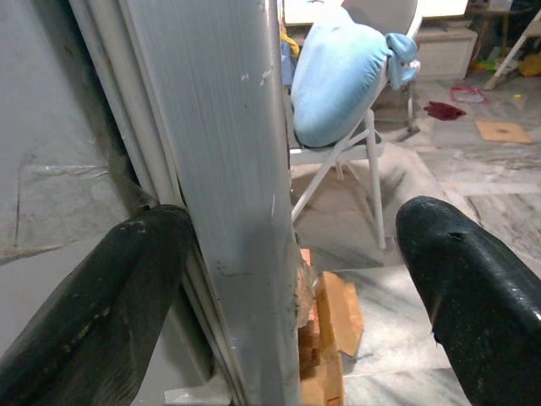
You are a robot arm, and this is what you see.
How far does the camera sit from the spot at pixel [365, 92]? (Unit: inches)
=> 29.0
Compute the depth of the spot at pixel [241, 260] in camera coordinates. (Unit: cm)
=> 11.2
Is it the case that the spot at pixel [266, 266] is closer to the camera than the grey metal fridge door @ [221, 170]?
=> no
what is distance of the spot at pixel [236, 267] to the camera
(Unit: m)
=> 0.113
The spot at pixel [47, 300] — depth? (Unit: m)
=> 0.067
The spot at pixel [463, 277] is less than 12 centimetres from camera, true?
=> yes
